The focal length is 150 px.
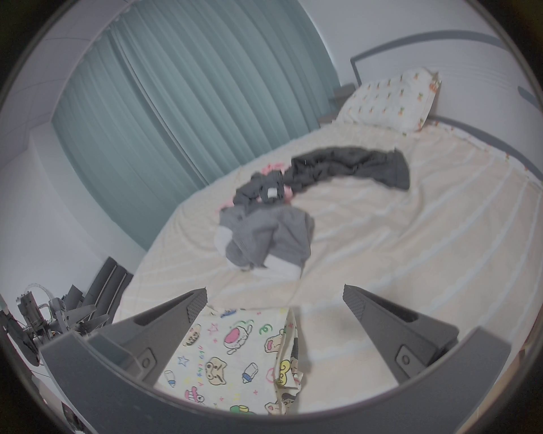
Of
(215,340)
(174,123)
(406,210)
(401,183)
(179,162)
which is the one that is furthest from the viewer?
(179,162)

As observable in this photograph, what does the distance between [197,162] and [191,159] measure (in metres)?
0.079

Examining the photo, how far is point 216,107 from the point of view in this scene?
1.095 meters

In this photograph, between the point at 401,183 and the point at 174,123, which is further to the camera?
the point at 174,123

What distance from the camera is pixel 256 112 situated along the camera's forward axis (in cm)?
118.2

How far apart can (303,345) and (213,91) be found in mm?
1663

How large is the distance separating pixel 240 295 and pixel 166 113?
1.644 metres

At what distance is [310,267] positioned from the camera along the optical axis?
26.8cm

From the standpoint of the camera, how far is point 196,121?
3.705 feet

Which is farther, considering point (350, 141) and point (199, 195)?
point (199, 195)

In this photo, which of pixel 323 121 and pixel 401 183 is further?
pixel 323 121

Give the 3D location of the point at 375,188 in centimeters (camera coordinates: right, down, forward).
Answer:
(26.6, -7.5, 32.3)

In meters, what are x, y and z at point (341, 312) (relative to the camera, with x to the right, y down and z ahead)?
(0.108, 0.146, 0.189)

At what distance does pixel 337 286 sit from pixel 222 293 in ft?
0.847

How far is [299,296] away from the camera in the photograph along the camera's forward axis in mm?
238

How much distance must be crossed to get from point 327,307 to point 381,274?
0.103 meters

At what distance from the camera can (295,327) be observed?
191mm

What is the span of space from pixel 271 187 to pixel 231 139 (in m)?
1.167

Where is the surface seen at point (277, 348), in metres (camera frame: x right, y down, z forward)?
(0.008, 0.169, 0.150)

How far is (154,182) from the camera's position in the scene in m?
1.391

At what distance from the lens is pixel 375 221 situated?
0.859 ft

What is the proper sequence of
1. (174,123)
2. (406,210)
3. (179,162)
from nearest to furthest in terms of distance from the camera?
(406,210) < (174,123) < (179,162)

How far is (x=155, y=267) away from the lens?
60.5 cm
